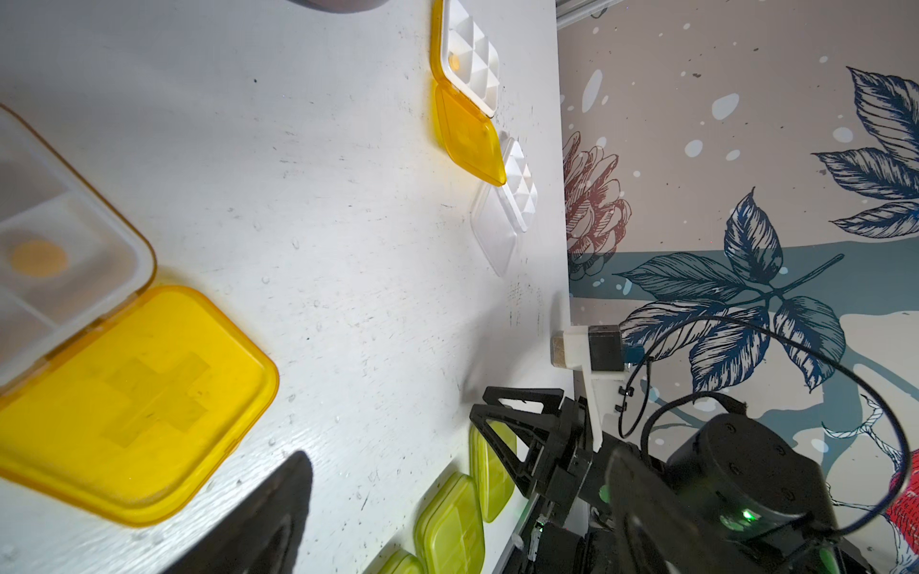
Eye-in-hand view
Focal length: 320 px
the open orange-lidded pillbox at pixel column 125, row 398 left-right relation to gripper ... left
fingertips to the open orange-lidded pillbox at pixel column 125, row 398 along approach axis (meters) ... 0.029
